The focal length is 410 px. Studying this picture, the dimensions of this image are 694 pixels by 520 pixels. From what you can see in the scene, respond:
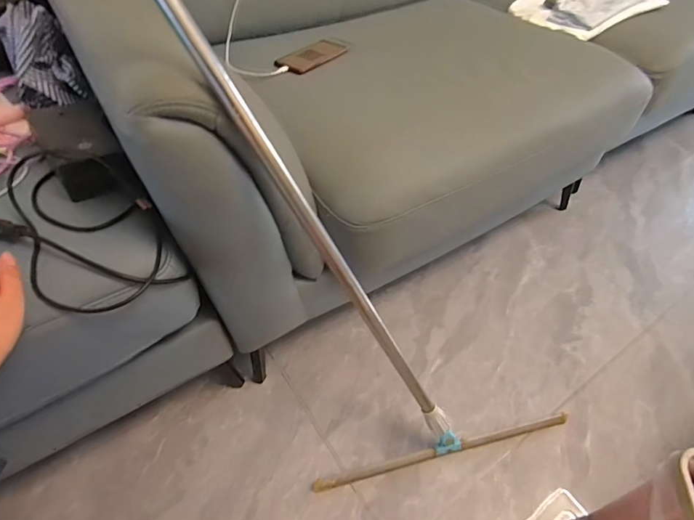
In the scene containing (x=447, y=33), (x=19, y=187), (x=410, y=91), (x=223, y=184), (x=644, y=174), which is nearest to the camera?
(x=223, y=184)

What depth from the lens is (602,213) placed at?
115.1cm

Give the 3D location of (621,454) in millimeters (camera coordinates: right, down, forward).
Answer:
(502, 355, 727)

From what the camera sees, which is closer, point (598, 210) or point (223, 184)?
point (223, 184)

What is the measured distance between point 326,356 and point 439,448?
287 mm

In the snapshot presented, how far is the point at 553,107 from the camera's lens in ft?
2.37

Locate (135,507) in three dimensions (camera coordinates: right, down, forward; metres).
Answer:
(-0.351, 0.412, 0.689)

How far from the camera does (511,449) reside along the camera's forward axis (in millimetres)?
727

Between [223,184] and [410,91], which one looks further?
[410,91]

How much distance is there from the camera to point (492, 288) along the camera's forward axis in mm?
974

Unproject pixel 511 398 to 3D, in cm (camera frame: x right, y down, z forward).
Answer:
(33.0, 27.7, 80.4)

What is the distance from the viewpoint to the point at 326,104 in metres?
0.75

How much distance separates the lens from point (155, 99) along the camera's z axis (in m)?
0.40

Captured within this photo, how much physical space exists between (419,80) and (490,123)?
0.609ft

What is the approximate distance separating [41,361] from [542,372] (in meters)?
0.84

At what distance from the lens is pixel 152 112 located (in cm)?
39.8

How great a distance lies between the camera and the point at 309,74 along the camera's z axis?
82.6 cm

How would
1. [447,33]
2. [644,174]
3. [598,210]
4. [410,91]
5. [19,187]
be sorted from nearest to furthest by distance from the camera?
1. [19,187]
2. [410,91]
3. [447,33]
4. [598,210]
5. [644,174]

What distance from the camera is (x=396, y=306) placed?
93.8 centimetres

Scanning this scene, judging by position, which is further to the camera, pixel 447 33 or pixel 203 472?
pixel 447 33

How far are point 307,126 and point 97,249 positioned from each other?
361 mm

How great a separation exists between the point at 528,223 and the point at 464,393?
57.7 centimetres

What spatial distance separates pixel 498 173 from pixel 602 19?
0.64m
